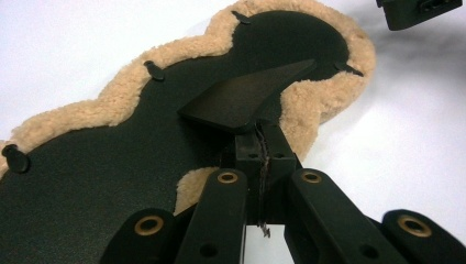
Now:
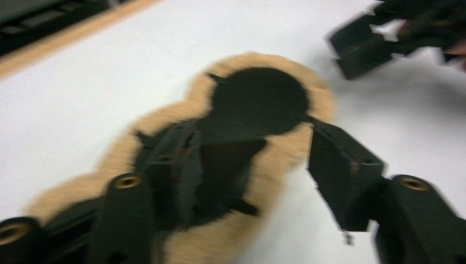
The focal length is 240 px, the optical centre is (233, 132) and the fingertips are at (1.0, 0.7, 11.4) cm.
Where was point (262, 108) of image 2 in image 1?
[292, 51]
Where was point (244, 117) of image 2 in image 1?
[271, 59]
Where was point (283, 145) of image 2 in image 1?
[317, 91]
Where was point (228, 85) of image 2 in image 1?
[252, 24]
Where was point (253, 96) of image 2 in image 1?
[281, 38]
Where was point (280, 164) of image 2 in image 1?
[314, 111]
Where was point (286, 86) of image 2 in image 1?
[320, 32]
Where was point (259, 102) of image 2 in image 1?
[289, 46]
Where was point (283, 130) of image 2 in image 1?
[316, 76]
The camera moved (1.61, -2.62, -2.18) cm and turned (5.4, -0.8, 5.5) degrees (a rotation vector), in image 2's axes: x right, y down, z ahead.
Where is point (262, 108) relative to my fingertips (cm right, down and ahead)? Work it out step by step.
Match in image 1: (292, 51)
Lens distortion: small
With the camera's turn undone = (292, 51) rotated by (-5.4, 0.8, -5.5) degrees = (287, 70)
Shift in y = 70 − 108 = -38 px
Pixels from centre = 70 − 132 = -62 px
Depth = (focal length × move down − pixels from centre × move ahead) / shift = (240 × (-2.62) − (-62) × (-2.18)) / (-38) = (-628.8 − 135.16) / (-38) = -763.96 / (-38) = 20.1 cm
Right of the camera = (x − centre x) × depth / focal length = (262 − 233) × 20.1 / 240 = 2.4 cm
Down from the camera = (y − centre y) × depth / focal length = (108 − 132) × 20.1 / 240 = -2.0 cm
Offset = (right, down, depth) − fingertips = (2.4, -2.0, 20.1) − (1.0, 0.7, 11.4) = (1.4, -2.7, 8.7) cm
If I closed now, would that point be between the fingertips? no
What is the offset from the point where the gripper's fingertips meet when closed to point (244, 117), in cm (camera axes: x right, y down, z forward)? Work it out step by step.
Match in image 1: (271, 59)
Lens distortion: small
With the camera's turn undone = (271, 59) rotated by (-5.4, 0.8, -5.5) degrees = (268, 80)
Shift in y = 80 − 117 = -37 px
Pixels from centre = 80 − 132 = -52 px
Depth = (focal length × move down − pixels from centre × move ahead) / shift = (240 × (-2.62) − (-52) × (-2.18)) / (-37) = (-628.8 − 113.36) / (-37) = -742.16 / (-37) = 20.1 cm
Right of the camera = (x − centre x) × depth / focal length = (244 − 233) × 20.1 / 240 = 0.9 cm
Down from the camera = (y − centre y) × depth / focal length = (117 − 132) × 20.1 / 240 = -1.3 cm
Offset = (right, down, depth) − fingertips = (0.9, -1.3, 20.1) − (1.0, 0.7, 11.4) = (-0.1, -2.0, 8.7) cm
If I closed now, would that point be between the fingertips? no
